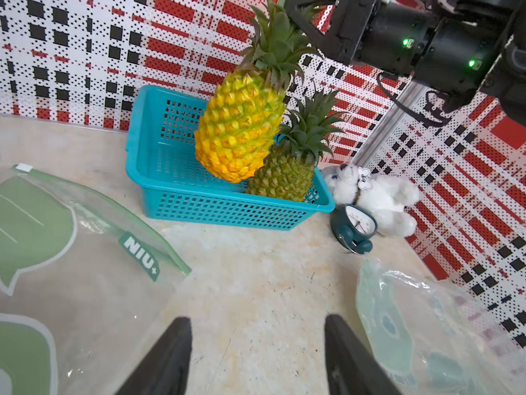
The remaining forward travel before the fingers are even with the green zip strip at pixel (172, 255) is 23.1 cm.
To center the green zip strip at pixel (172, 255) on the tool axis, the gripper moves 12.1 cm to the left and 17.4 cm down.
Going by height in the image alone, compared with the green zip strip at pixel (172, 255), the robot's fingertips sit lower.
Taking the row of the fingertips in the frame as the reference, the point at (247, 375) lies below it.
